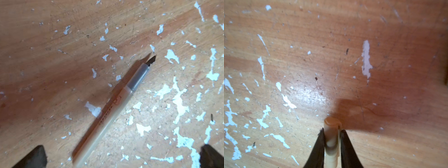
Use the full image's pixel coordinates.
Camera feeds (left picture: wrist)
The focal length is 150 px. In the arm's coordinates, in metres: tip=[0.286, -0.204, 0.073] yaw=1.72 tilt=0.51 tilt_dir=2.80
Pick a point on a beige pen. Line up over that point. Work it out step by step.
Beige pen: at (113, 114)
Spot straight below the gripper: (106, 121)
Offset right in the picture ~ 0.006 m
Offset up in the picture ~ 0.006 m
Picture right, in the arm's axes = (cos(yaw), sin(yaw)) = (cos(1.72), sin(1.72)) = (-0.149, 0.989)
Picture up, in the arm's axes = (-sin(yaw), cos(yaw)) = (-0.989, -0.149)
Move = offset right * picture right + offset up * picture up = 0.006 * (-0.149, 0.989) + 0.006 * (-0.989, -0.149) = (-0.007, 0.005) m
New position = tip + move = (0.286, -0.204) + (-0.007, 0.005) = (0.279, -0.199) m
Length of the move = sqrt((-0.007)**2 + 0.005**2) = 0.009 m
Lined up to begin with (within 0.02 m)? 0.009 < 0.02, so yes
